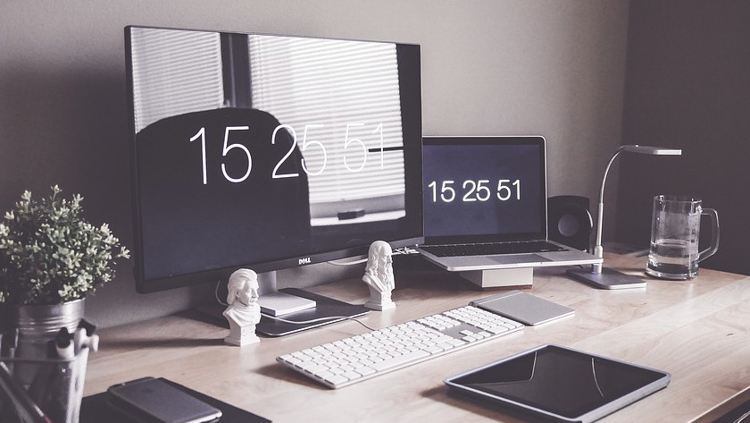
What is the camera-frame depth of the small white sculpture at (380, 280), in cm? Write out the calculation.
Opposite edges: (376, 240), (382, 311)
Physical size across the view: about 15.0 cm
Size in the image = sqrt((382 - 376)^2 + (311 - 240)^2) = 71 px
Focal length: about 740 px
Depth = focal length * physical size / size in the image = 740 * 15.0 / 71 = 156.3 cm
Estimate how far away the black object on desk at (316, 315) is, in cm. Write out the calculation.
Opposite edges: (258, 332), (367, 308)
Physical size across the view: about 22.7 cm
Size in the image = sqrt((367 - 258)^2 + (332 - 308)^2) = 112 px
Depth = focal length * physical size / size in the image = 740 * 22.7 / 112 = 150.0 cm
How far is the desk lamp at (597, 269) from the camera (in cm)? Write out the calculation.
Opposite edges: (642, 145), (603, 289)
Physical size across the view: about 37.6 cm
Size in the image = sqrt((642 - 603)^2 + (289 - 145)^2) = 149 px
Depth = focal length * physical size / size in the image = 740 * 37.6 / 149 = 186.7 cm
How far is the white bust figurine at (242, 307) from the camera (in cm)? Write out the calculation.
Opposite edges: (239, 269), (244, 346)
Physical size across the view: about 13.8 cm
Size in the image = sqrt((244 - 239)^2 + (346 - 269)^2) = 77 px
Depth = focal length * physical size / size in the image = 740 * 13.8 / 77 = 132.6 cm
